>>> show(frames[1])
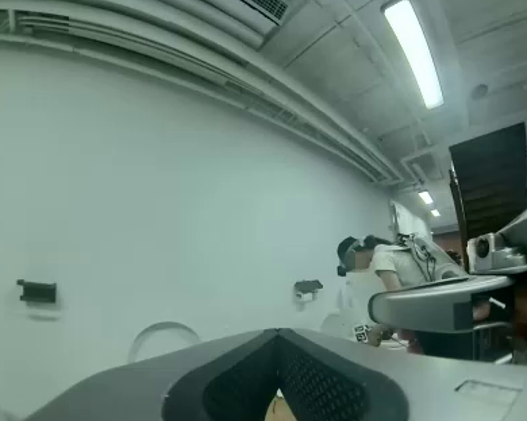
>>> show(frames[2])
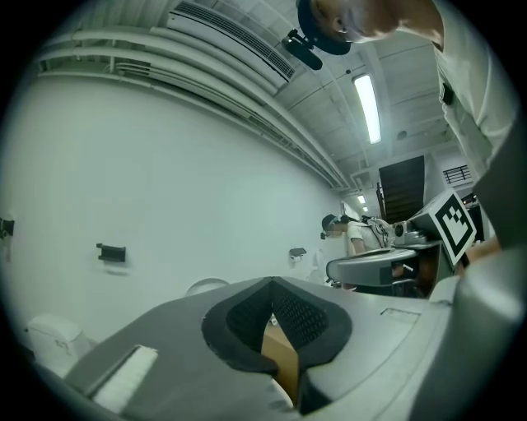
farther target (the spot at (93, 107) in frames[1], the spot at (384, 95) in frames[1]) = spot at (384, 95) in frames[1]
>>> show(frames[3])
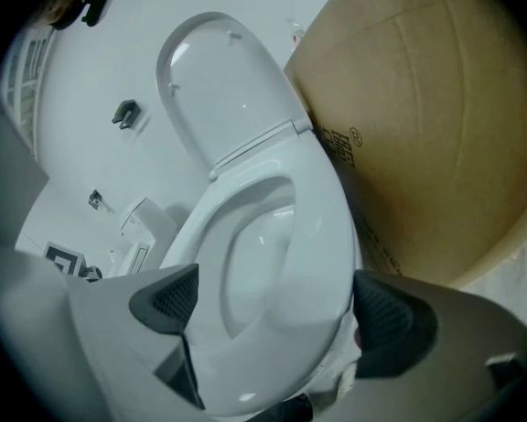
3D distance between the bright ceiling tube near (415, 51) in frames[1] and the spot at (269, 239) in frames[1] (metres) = 1.74
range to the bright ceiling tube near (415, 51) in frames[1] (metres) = 1.00
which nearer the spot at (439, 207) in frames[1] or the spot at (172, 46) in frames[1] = spot at (172, 46) in frames[1]
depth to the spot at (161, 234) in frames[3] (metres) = 0.78
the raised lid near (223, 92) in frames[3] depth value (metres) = 0.32
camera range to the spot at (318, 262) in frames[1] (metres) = 1.83
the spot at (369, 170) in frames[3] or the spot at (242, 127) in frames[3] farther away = spot at (242, 127) in frames[3]
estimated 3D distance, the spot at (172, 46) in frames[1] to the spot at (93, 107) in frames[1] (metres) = 0.62
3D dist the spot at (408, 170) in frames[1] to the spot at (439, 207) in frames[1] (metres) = 3.08
